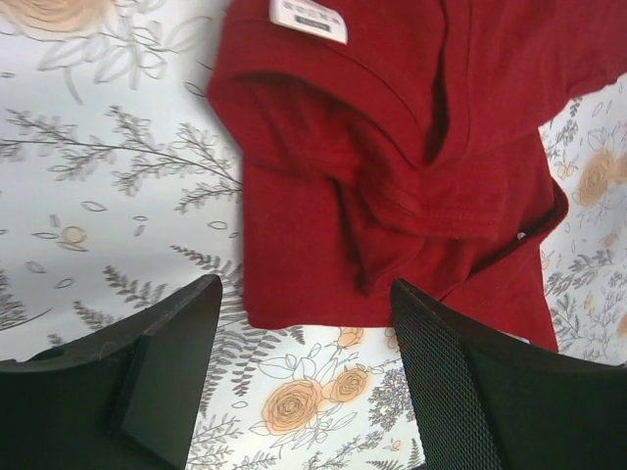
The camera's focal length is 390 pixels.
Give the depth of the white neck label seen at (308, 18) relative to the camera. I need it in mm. Its depth is about 121 mm.
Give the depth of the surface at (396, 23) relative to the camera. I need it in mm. Its depth is about 146 mm.
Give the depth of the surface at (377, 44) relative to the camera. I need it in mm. Its depth is about 144 mm.
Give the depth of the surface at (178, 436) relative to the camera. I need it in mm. Its depth is about 104 mm.
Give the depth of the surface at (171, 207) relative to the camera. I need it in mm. Its depth is about 166 mm.
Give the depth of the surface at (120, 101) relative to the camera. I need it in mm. Its depth is about 145 mm.
